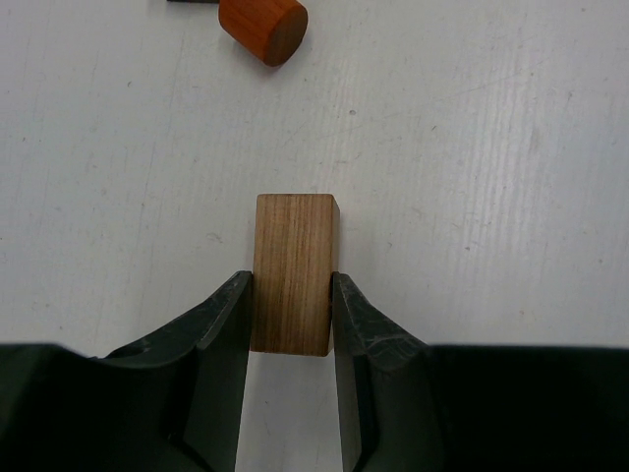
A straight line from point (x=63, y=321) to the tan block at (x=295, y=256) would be 6 inches long.
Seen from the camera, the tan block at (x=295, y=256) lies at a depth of 6 inches.
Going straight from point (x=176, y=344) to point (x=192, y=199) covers 5 inches.
